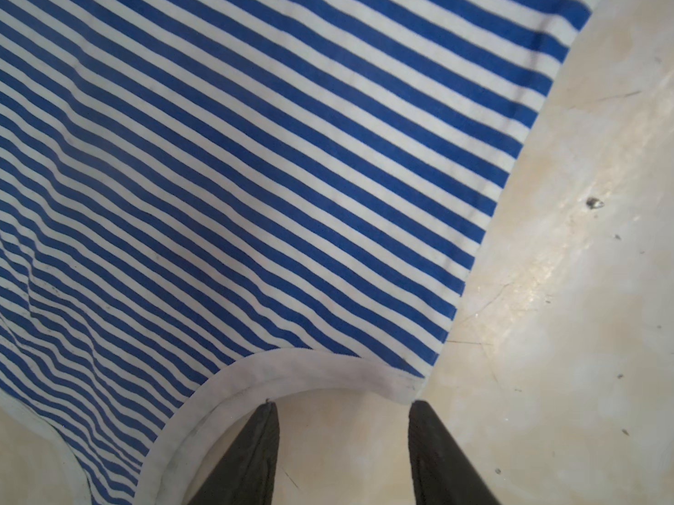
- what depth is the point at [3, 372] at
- I'd estimate 19.2 cm.
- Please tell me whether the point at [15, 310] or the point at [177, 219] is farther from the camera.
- The more distant is the point at [15, 310].
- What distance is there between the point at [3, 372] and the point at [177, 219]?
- I get 16.7 cm.
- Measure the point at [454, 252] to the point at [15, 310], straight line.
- Approximately 24.3 cm.
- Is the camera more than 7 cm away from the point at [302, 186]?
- Yes
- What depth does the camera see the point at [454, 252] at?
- About 11.6 cm.
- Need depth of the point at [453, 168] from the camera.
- Approximately 11.1 cm.
